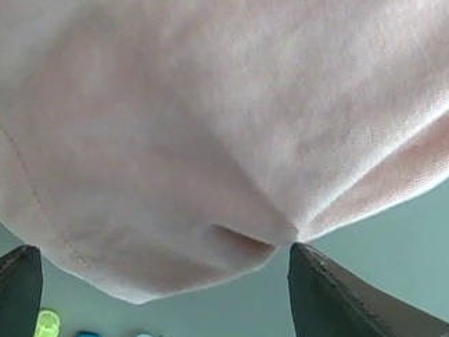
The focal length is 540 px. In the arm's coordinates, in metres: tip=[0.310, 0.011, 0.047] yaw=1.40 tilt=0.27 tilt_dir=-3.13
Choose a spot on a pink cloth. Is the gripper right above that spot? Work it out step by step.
Pink cloth: at (185, 64)
Where the gripper would land: (163, 250)
Gap right in the image ≈ 0.005 m
Gap up in the image ≈ 0.054 m
Image right, in the arm's axes = (cos(yaw), sin(yaw)) = (cos(1.40), sin(1.40)) = (0.170, 0.985)
Image up, in the arm's axes = (-sin(yaw), cos(yaw)) = (-0.985, 0.170)
Move = gap right × image right + gap up × image up = 0.005 × (0.170, 0.985) + 0.054 × (-0.985, 0.170) = (-0.052, 0.014) m
Goal = tip + move = (0.310, 0.011) + (-0.052, 0.014) = (0.258, 0.025) m
Distance to move = √((-0.052)² + 0.014²) = 0.054 m
Lined up (within 0.02 m)? 0.054 ≥ 0.02, so no
